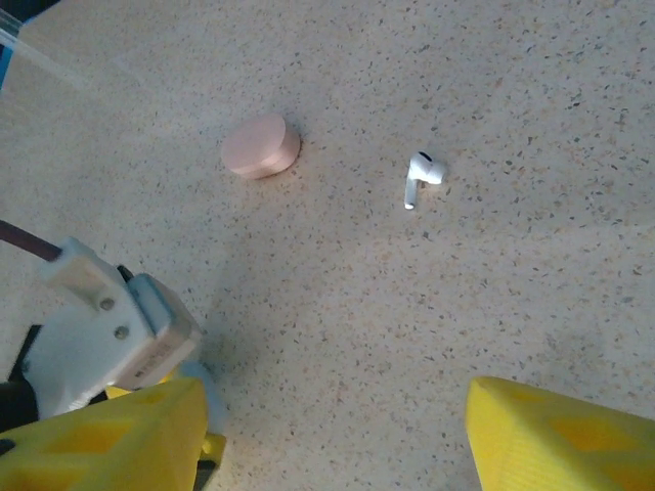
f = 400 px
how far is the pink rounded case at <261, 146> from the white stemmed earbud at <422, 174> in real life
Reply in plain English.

The pink rounded case at <261, 146> lies at a distance from the white stemmed earbud at <422, 174> of about 11.5 cm.

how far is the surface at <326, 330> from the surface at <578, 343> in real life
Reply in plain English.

The surface at <326, 330> lies at a distance from the surface at <578, 343> of about 13.2 cm.

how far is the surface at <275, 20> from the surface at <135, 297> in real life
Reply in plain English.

The surface at <275, 20> lies at a distance from the surface at <135, 297> of about 27.6 cm.

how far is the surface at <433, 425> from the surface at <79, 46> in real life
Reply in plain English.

The surface at <433, 425> lies at a distance from the surface at <79, 46> of about 63.1 cm.

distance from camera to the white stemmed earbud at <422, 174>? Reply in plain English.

The white stemmed earbud at <422, 174> is at a depth of 22.9 cm.

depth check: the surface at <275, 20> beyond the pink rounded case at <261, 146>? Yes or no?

Yes.

